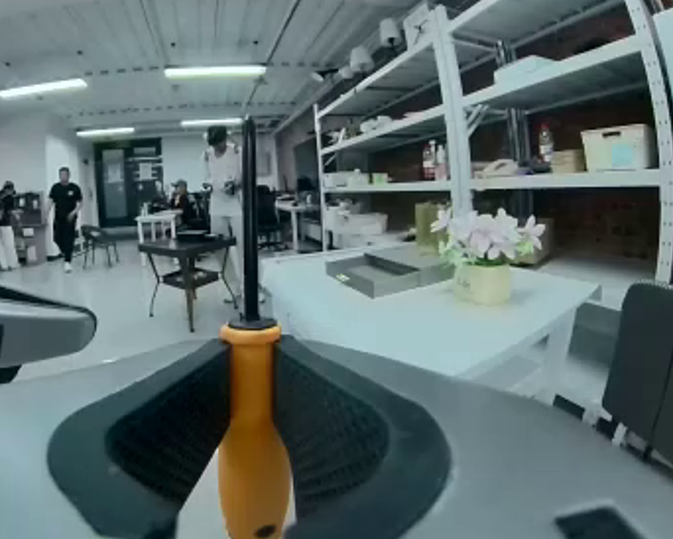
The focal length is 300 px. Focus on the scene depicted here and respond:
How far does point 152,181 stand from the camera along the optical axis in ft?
14.838

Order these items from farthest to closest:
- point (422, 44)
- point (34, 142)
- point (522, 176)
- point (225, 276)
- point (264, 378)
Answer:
point (34, 142), point (225, 276), point (422, 44), point (522, 176), point (264, 378)

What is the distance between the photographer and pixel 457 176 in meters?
1.555

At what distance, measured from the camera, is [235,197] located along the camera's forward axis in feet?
8.218

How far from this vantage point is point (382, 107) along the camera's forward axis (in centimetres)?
289.3

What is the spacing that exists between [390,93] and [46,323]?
2926 millimetres

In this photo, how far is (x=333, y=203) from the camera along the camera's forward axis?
3.293 metres

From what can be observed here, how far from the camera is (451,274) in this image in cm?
80.4

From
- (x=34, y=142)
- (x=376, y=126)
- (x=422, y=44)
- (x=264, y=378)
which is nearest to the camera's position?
(x=264, y=378)

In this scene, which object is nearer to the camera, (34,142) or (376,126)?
(376,126)

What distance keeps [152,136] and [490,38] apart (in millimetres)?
5254

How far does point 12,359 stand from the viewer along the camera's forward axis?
9.6 centimetres

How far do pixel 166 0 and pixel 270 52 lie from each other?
4.947 ft

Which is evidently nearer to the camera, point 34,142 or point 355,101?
point 355,101

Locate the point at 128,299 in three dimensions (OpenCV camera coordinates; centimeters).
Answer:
(-201.6, 40.3, 254.6)

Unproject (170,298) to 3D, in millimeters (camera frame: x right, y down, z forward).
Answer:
(-1608, 347, 2687)

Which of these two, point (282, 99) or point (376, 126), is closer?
point (376, 126)

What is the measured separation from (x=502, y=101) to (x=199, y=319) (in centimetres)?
250.0

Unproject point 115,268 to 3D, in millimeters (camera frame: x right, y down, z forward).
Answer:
(-3133, 134, 3573)

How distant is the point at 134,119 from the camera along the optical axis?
3.885 meters

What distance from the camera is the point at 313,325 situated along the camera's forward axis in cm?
60.5

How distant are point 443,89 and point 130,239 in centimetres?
534.8

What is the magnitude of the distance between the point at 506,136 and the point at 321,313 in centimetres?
193.1
